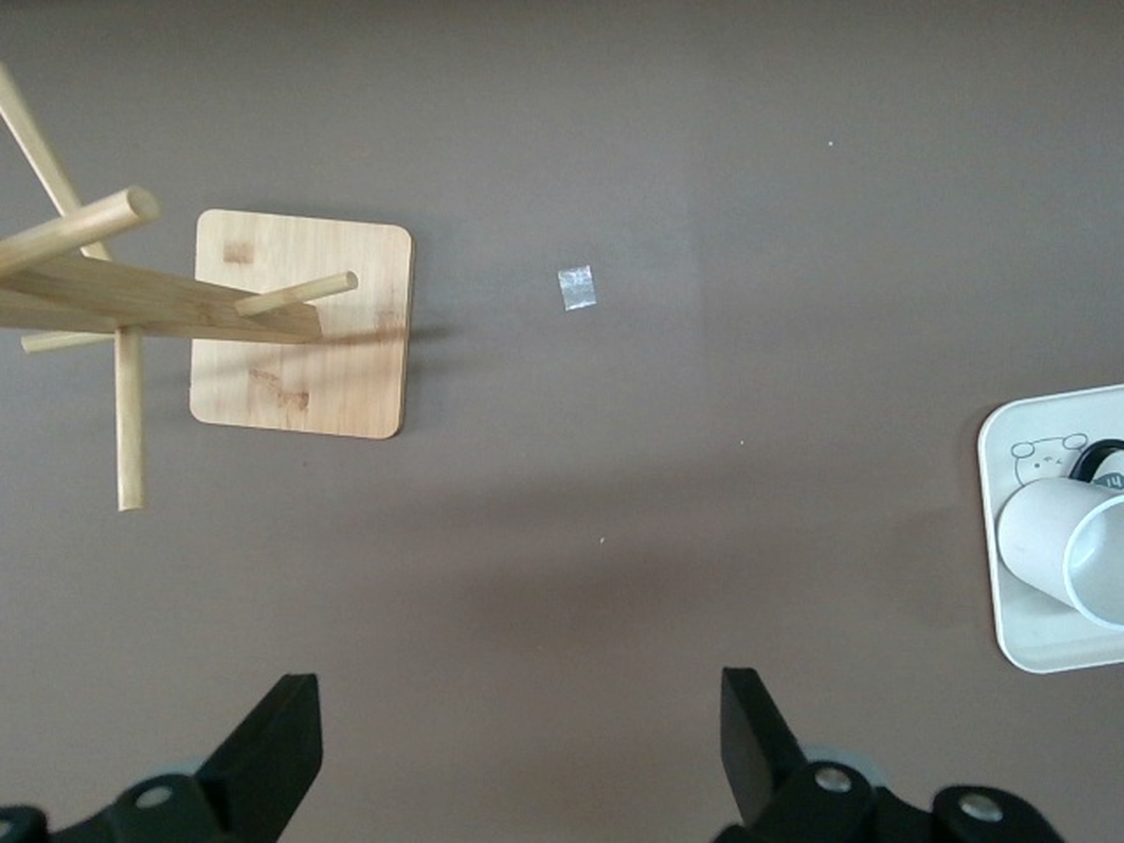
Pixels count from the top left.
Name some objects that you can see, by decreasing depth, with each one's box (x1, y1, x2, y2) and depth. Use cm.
white tray: [978, 386, 1124, 673], 52.4 cm
silver tape piece: [558, 265, 597, 311], 52.1 cm
wooden mug rack: [0, 63, 413, 511], 46.6 cm
white mug: [998, 478, 1124, 632], 45.2 cm

